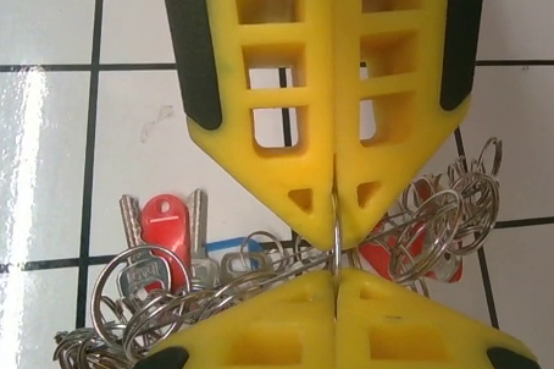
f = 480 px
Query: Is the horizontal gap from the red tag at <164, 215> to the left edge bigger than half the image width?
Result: No.
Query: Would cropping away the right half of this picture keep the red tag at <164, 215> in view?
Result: Yes.
